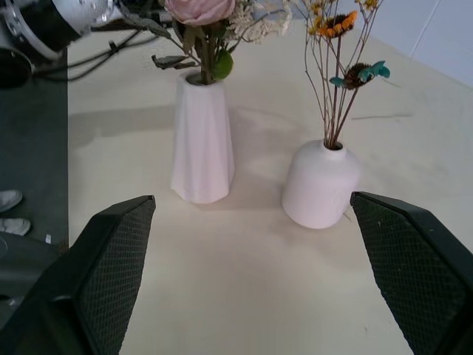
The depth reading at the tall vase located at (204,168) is 13 in.
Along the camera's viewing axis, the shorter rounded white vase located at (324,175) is 12 in out.
